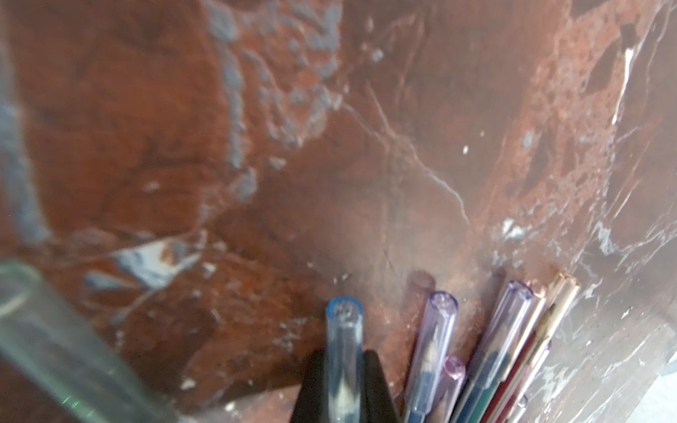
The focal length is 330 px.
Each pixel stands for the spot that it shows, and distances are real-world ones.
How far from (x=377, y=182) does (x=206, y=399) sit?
2.53 inches

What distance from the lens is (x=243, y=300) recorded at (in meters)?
0.076

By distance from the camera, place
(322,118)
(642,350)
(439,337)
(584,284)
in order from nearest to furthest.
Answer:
1. (322,118)
2. (439,337)
3. (584,284)
4. (642,350)

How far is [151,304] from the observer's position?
66mm

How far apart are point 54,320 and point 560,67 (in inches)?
5.18

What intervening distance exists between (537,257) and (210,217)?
0.134 metres

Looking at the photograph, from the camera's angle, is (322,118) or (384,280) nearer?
(322,118)

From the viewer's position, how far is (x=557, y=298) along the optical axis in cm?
15.8

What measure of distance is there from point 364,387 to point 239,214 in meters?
0.049

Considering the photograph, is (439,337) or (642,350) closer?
(439,337)

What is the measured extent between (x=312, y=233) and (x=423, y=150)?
0.111 feet

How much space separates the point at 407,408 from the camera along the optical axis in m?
0.132

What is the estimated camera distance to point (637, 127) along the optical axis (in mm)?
133

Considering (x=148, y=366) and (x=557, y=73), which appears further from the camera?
(x=557, y=73)

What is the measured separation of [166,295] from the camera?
0.218 feet

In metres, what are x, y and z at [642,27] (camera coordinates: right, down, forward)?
(0.102, -0.058, 0.104)

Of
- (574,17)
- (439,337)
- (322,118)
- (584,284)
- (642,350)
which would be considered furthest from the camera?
(642,350)

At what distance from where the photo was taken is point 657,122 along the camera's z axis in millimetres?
140

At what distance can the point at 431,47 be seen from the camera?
69 millimetres

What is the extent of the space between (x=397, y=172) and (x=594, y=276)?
171mm

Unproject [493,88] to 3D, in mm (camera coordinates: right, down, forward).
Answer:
(41, -30, 84)

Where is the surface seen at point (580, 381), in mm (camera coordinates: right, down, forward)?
(199, 129, 279)

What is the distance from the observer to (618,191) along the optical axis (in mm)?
151
